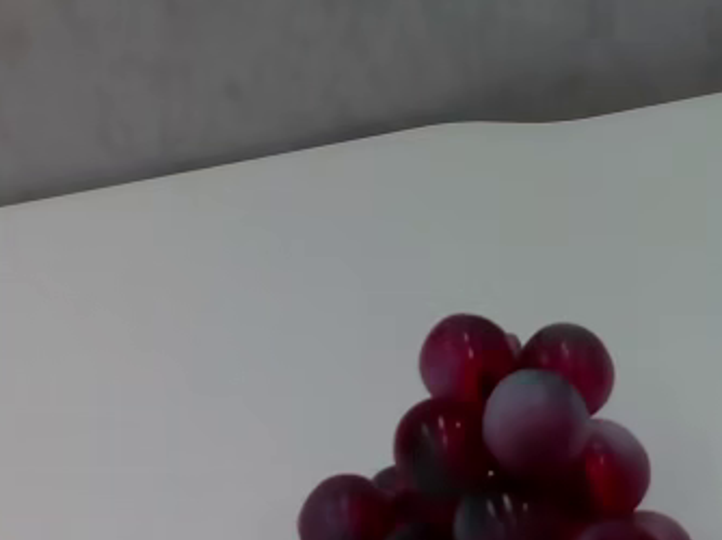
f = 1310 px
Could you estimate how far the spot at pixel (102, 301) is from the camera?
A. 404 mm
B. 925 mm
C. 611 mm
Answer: A. 404 mm
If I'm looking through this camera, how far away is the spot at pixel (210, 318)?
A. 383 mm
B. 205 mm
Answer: A. 383 mm
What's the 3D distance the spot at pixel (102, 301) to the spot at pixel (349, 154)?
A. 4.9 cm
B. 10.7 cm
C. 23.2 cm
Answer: B. 10.7 cm
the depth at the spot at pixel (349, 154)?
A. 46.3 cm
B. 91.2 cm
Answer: A. 46.3 cm
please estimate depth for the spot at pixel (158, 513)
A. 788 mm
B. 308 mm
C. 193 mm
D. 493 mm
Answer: B. 308 mm
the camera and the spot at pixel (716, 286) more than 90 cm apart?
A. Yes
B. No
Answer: B. No
